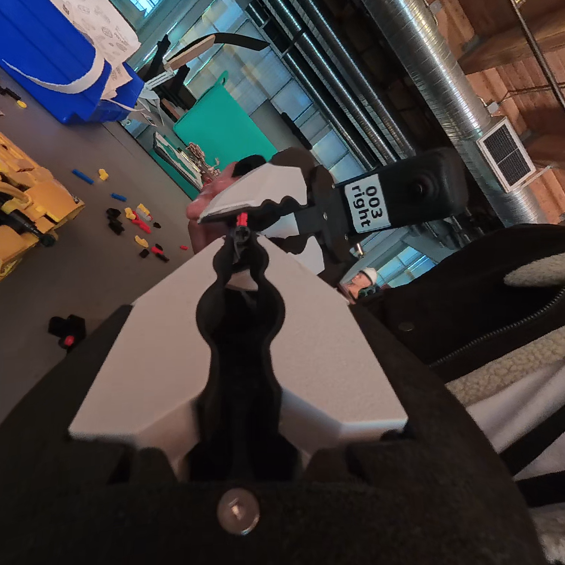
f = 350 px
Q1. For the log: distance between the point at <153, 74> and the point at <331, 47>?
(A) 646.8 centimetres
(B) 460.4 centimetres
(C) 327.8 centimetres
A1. (C) 327.8 centimetres

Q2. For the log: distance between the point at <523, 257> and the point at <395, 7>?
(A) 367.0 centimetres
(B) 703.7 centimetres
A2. (A) 367.0 centimetres

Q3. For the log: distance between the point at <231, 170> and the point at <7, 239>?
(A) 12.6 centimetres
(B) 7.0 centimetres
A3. (A) 12.6 centimetres

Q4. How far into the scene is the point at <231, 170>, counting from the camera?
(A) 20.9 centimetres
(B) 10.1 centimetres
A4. (A) 20.9 centimetres

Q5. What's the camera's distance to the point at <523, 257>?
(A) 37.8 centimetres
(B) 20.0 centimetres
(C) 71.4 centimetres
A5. (A) 37.8 centimetres

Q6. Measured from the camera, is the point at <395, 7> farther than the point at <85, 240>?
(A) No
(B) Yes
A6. (B) Yes

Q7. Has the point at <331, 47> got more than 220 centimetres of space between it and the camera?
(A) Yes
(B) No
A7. (A) Yes

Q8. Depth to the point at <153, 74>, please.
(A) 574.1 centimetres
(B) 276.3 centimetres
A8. (B) 276.3 centimetres

